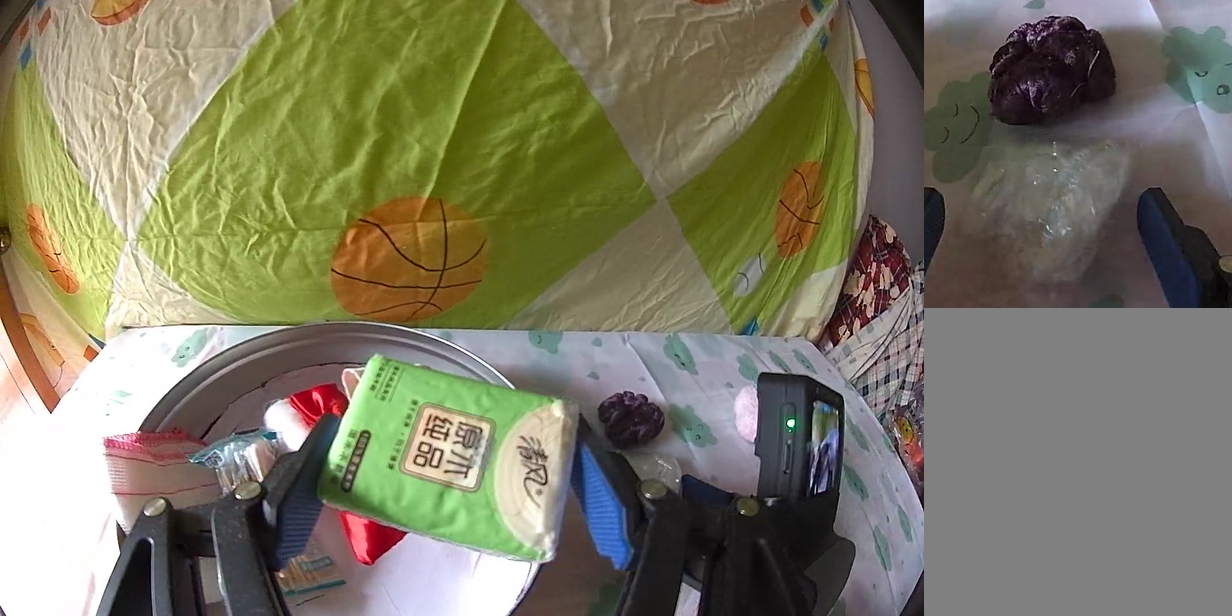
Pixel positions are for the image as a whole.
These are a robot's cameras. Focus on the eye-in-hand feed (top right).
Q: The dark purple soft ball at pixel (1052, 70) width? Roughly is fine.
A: Looks like 5 cm.
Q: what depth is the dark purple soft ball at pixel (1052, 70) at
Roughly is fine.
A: 13 cm from the camera.
